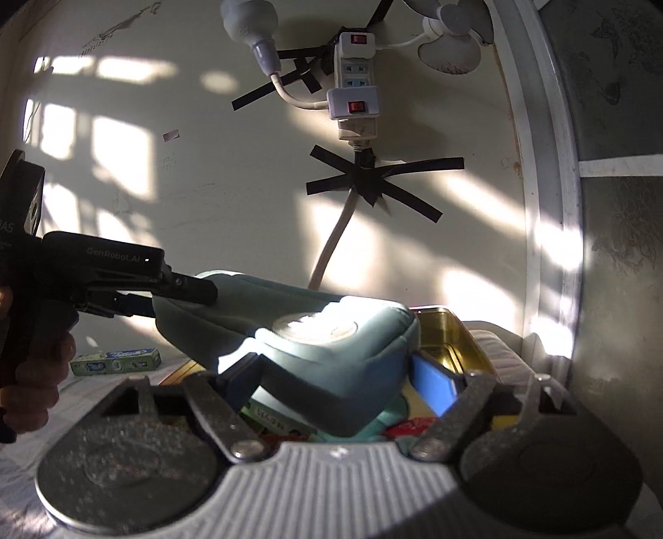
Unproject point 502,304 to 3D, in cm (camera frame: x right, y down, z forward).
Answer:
(27.0, 3.2, 46.2)

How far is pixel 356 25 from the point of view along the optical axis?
1.199 ft

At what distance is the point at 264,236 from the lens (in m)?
0.458

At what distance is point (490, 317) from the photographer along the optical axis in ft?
1.537

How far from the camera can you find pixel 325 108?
351 mm

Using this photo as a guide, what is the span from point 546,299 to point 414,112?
1.166ft

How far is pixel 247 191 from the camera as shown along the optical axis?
0.443 m

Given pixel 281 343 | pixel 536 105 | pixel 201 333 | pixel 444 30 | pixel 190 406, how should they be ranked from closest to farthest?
pixel 190 406
pixel 281 343
pixel 201 333
pixel 444 30
pixel 536 105

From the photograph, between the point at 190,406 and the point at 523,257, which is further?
the point at 523,257

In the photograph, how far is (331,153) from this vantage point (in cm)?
42.2

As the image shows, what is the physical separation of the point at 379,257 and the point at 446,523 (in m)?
0.430

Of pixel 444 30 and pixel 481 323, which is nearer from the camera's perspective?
pixel 444 30

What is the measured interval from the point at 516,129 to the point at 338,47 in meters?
0.299

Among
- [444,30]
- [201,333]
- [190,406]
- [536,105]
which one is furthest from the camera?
[536,105]

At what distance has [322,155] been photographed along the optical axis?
0.424 meters

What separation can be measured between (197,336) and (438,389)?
0.136 meters

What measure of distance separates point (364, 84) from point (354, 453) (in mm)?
436

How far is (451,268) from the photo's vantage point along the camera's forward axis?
454mm

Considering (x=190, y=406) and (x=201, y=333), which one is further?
(x=201, y=333)

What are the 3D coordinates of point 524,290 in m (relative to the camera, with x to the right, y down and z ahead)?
(0.311, 0.009, 0.454)

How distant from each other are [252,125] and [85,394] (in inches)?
20.21

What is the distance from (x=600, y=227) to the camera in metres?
0.299

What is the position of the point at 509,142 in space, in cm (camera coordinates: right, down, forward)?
(27.1, -22.7, 40.1)
